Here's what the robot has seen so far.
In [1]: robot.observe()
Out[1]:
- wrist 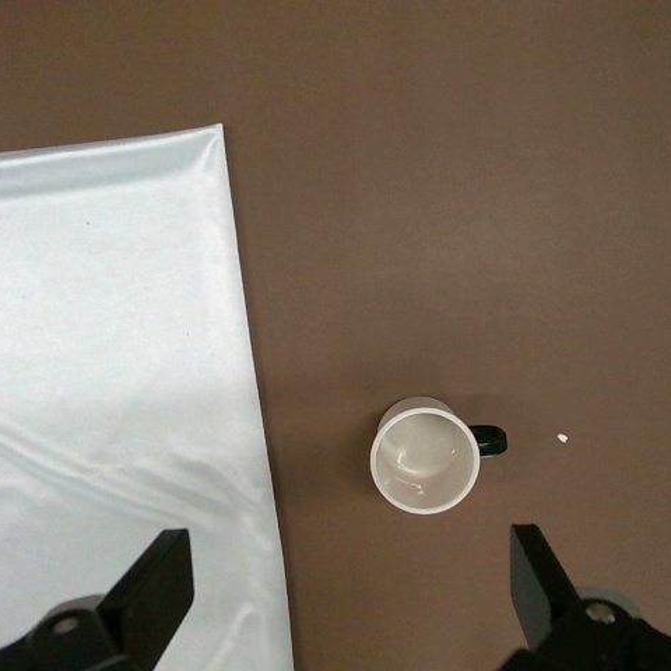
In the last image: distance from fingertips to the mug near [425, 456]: 39.8 centimetres
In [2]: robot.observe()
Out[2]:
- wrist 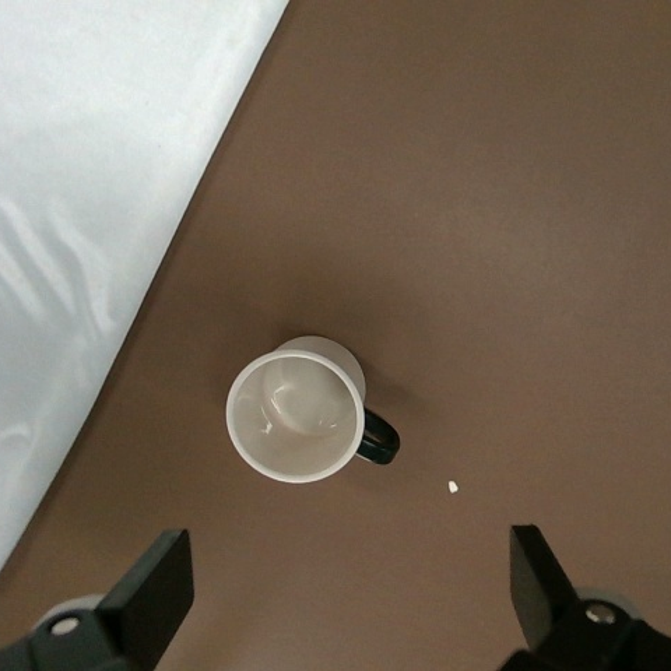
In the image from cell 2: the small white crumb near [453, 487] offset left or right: right 7.0 centimetres
